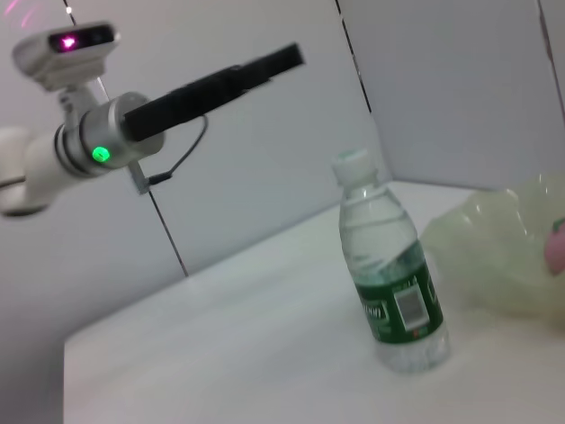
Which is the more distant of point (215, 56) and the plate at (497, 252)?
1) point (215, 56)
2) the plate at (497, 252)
1
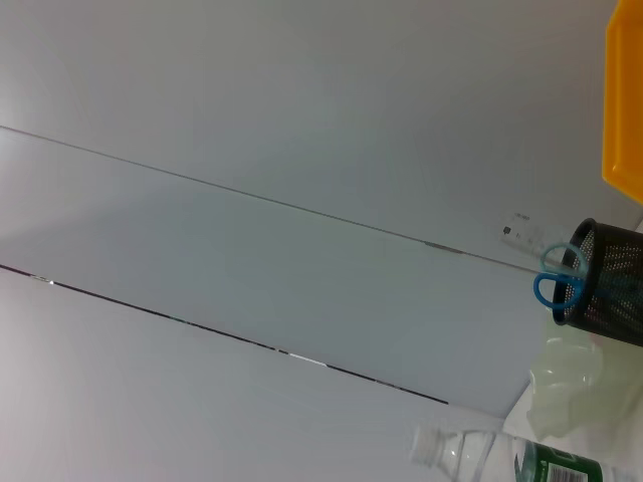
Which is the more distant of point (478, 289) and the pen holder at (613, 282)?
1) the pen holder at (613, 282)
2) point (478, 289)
2
